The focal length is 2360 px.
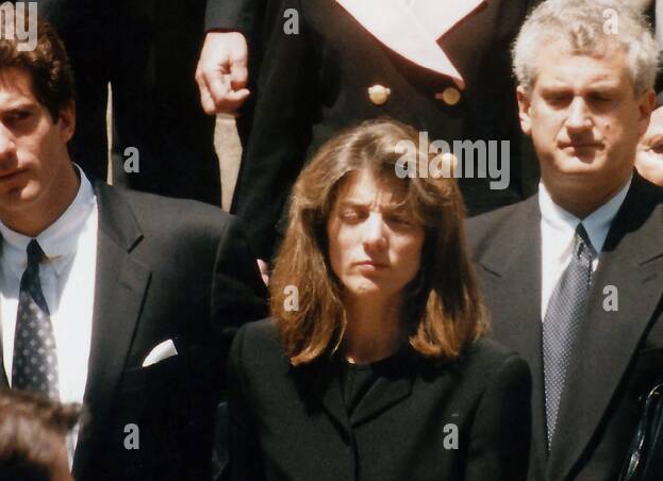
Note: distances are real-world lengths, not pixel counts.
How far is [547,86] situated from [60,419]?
1322mm

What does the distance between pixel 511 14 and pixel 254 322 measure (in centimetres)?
93

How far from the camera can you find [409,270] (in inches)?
190

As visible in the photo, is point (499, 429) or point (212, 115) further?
point (212, 115)

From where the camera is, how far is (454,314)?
15.7ft

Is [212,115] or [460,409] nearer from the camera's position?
[460,409]

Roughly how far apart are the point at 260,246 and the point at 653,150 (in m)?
0.91

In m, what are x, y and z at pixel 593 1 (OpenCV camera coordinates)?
(0.56, -0.51, 5.01)

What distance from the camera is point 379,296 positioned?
4819 millimetres

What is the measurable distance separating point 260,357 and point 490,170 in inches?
29.2

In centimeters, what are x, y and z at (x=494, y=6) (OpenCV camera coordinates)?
(36, -52, 526)

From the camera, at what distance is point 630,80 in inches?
194

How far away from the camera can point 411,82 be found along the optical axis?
5271mm

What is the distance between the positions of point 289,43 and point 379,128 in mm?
516

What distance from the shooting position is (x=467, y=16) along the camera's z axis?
5.26 meters

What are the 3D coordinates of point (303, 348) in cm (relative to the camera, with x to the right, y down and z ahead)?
(-6, 22, 483)

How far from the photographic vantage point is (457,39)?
5269 mm

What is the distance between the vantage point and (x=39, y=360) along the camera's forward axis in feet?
16.9

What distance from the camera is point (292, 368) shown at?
4.85 m

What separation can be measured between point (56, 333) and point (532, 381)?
3.47ft
